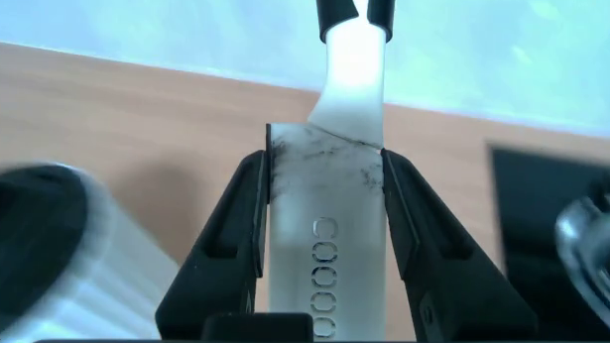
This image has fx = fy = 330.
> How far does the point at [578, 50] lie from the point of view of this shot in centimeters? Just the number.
40.9
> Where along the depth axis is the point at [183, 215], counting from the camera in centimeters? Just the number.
45.9
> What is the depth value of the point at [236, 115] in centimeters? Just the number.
60.4
